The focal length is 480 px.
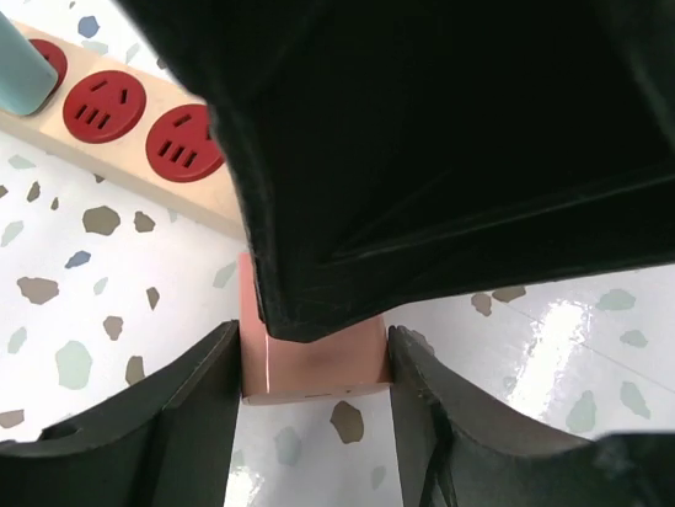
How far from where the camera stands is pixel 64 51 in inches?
8.76

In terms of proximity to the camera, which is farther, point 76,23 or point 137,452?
point 76,23

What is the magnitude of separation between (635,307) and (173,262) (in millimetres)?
197

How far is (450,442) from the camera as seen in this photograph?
7.0cm

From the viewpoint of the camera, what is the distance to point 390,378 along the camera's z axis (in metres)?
0.131

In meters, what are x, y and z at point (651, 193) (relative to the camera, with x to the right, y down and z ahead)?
(0.041, -0.008, 0.061)

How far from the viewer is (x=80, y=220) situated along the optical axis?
22.5cm

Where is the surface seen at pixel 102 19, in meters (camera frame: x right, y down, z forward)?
(-0.131, -0.130, 0.266)

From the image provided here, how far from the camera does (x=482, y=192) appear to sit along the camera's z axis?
0.060 metres

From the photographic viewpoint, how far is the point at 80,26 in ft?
0.870

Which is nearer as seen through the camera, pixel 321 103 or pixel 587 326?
pixel 321 103

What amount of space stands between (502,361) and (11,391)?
0.670 ft

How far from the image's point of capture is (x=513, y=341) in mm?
192

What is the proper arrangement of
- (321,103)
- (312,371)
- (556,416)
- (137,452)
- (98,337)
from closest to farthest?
(321,103), (137,452), (312,371), (556,416), (98,337)

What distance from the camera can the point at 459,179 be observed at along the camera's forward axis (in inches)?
2.42

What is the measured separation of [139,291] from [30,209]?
2.87 inches

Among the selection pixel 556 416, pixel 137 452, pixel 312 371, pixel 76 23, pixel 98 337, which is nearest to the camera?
pixel 137 452

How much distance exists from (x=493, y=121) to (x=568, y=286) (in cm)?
16.5

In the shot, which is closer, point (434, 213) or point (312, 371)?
point (434, 213)

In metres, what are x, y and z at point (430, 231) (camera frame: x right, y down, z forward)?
(0.013, -0.003, 0.065)

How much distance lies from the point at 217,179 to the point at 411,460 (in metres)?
0.134

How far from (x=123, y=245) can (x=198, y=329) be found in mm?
55

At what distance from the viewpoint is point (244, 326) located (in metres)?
0.132
